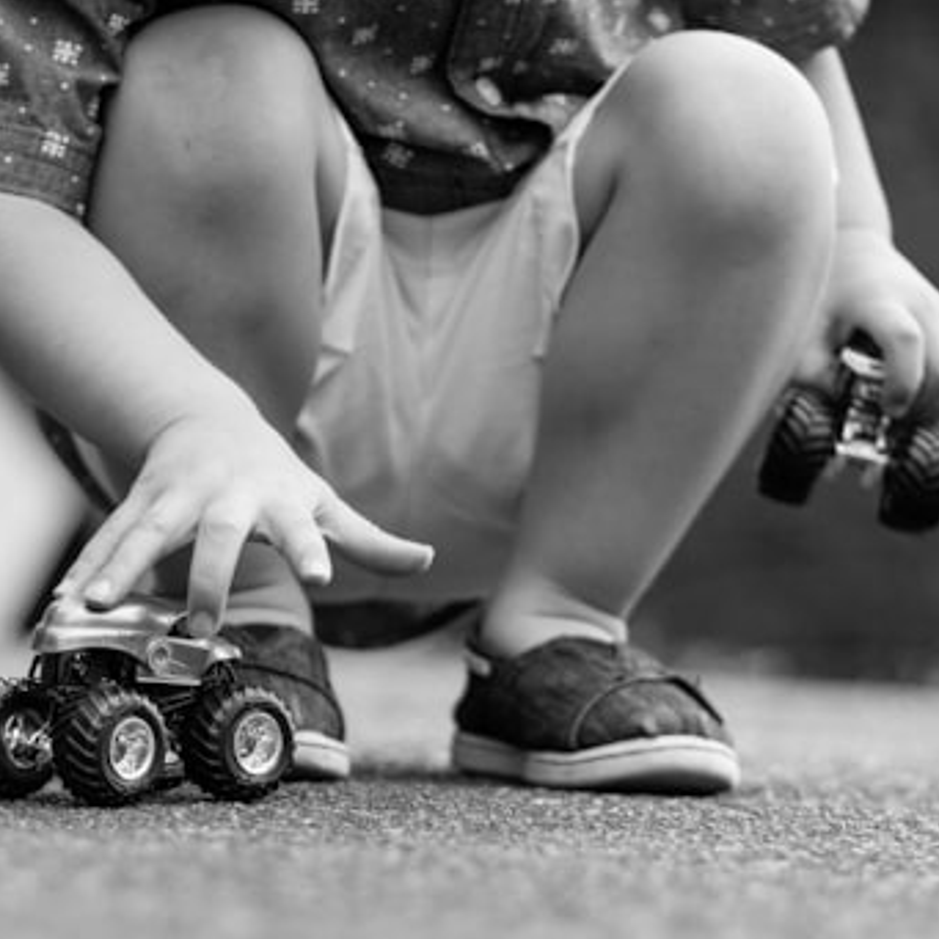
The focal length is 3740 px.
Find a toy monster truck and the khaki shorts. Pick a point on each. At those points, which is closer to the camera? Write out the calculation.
Toy monster truck: pixel (122, 711), depth ≈ 120.6 cm
Khaki shorts: pixel (439, 367), depth ≈ 149.0 cm
Compare the depths: 120.6 < 149.0
Answer: toy monster truck
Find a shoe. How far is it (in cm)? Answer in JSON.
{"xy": [590, 722], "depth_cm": 137.9}
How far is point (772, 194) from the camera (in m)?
1.38
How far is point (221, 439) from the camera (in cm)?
120.5
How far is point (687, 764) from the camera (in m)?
1.37
